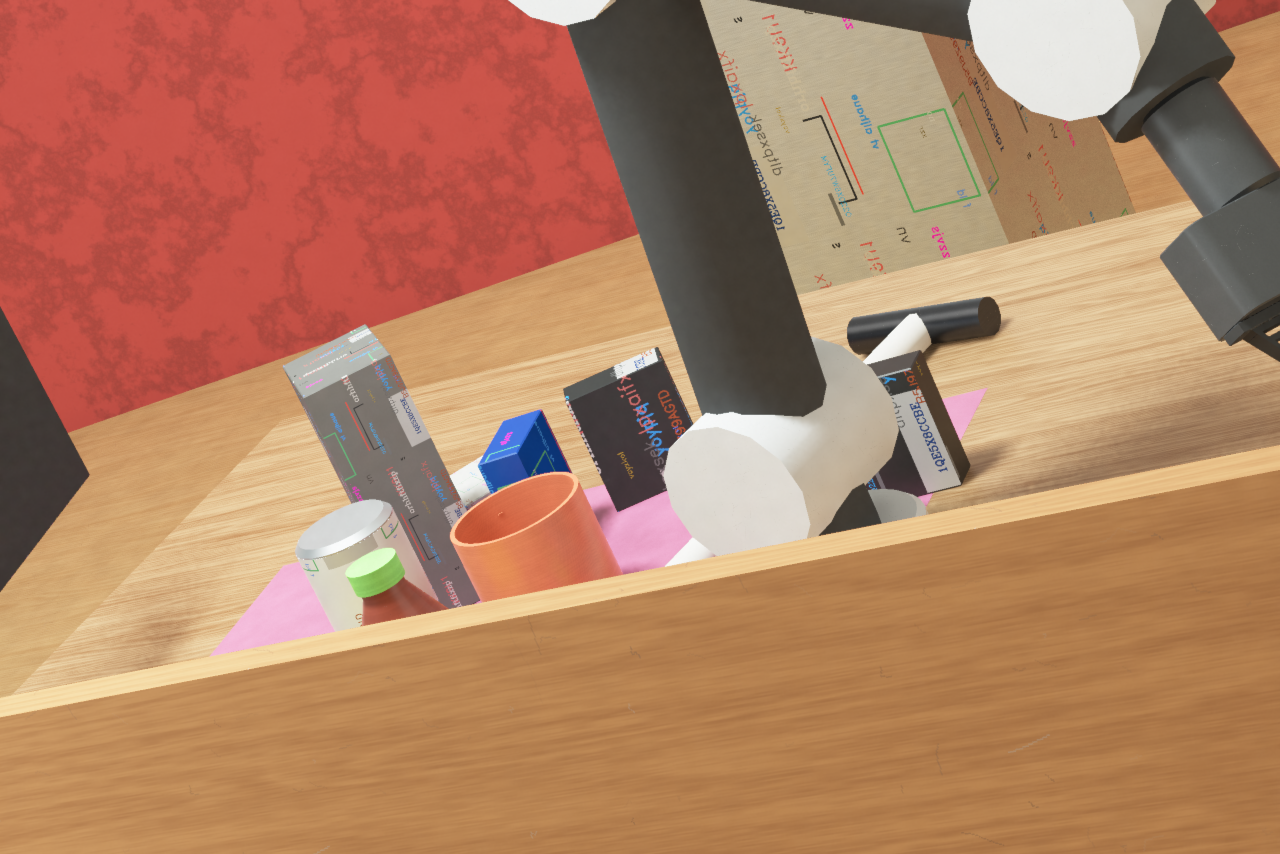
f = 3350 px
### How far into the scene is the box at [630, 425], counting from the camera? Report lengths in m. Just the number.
2.22

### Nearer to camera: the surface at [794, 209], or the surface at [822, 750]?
surface at [822, 750]

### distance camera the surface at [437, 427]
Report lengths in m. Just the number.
2.55

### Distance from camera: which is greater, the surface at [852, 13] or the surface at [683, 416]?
surface at [683, 416]

